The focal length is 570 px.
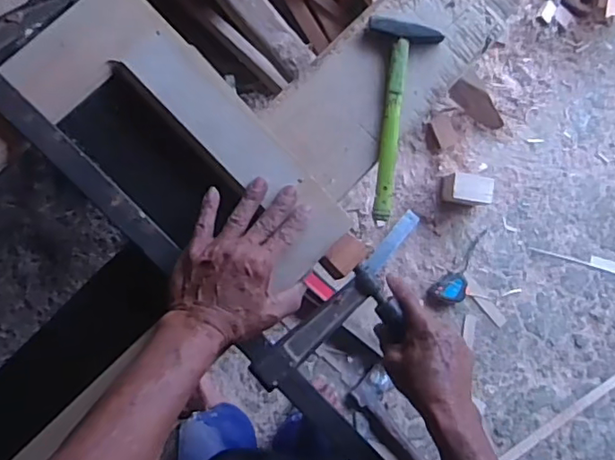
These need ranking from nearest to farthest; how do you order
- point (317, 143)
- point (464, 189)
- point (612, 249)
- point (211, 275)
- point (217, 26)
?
point (211, 275)
point (317, 143)
point (217, 26)
point (464, 189)
point (612, 249)

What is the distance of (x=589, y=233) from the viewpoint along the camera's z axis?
1396mm

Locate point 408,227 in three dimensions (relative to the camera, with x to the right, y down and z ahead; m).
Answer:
(0.242, -0.005, 1.357)

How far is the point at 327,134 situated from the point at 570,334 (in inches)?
39.53

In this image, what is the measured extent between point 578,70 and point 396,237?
2.109ft

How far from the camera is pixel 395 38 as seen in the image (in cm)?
68.2

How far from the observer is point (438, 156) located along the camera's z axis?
138.3 centimetres

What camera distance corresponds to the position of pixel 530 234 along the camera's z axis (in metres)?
1.392

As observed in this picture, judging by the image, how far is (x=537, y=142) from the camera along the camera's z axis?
55.79 inches

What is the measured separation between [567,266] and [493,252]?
7.81 inches

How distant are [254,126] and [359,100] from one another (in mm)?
155

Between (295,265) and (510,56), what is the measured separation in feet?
3.547

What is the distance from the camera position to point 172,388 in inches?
18.33

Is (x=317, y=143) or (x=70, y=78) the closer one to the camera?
(x=70, y=78)

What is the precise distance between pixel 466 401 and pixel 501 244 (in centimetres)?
90.3

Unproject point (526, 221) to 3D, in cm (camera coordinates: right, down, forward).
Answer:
(54.6, -2.2, 139.4)

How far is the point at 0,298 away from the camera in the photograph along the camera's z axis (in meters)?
1.137

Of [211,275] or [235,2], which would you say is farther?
[235,2]

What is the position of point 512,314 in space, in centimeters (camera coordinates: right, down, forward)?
(50.6, 20.9, 137.6)

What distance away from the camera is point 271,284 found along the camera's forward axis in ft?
1.837

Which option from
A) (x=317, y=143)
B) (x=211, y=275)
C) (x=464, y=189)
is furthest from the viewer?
(x=464, y=189)

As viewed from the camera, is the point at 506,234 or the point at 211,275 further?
the point at 506,234

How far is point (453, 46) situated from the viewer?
701mm
